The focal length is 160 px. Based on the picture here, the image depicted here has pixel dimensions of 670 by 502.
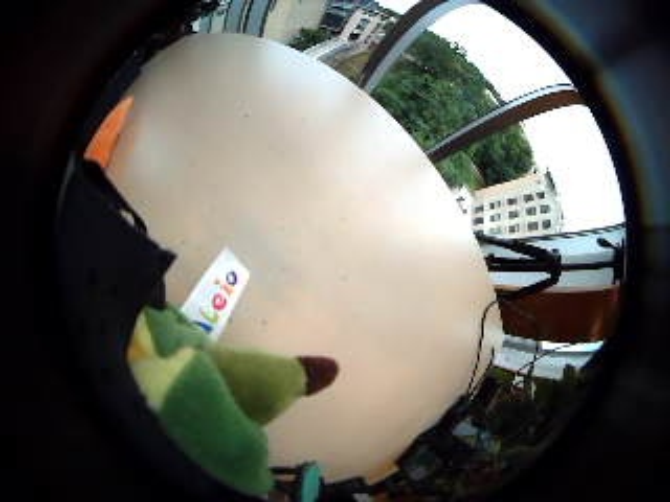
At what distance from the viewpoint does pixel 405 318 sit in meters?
0.138

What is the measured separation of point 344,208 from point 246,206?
7.5 cm

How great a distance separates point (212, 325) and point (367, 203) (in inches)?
5.84

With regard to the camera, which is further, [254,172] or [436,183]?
[436,183]

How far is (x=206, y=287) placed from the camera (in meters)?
0.076

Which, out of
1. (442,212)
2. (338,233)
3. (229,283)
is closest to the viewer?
(229,283)

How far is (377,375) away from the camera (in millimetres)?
122

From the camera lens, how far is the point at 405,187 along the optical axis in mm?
154

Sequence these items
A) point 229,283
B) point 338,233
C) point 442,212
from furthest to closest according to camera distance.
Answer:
point 442,212 → point 338,233 → point 229,283

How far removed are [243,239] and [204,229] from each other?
0.102ft

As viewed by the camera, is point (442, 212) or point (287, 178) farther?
point (442, 212)

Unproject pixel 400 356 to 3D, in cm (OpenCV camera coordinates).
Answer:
(6.2, 11.8, 13.2)

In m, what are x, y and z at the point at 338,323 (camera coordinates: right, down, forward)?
(-0.002, 0.063, 0.115)

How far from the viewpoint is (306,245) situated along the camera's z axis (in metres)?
0.113

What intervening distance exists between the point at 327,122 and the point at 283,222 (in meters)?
0.110

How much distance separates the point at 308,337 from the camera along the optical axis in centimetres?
10.5

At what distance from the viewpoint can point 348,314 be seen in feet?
0.389

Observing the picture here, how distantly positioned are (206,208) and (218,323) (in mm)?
78

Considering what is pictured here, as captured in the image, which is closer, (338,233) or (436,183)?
(338,233)

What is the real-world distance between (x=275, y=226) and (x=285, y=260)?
25 millimetres

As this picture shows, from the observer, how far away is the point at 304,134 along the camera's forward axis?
0.398ft

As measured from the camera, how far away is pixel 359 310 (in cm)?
12.2

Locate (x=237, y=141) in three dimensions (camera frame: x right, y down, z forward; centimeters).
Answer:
(-8.4, -8.3, 10.0)
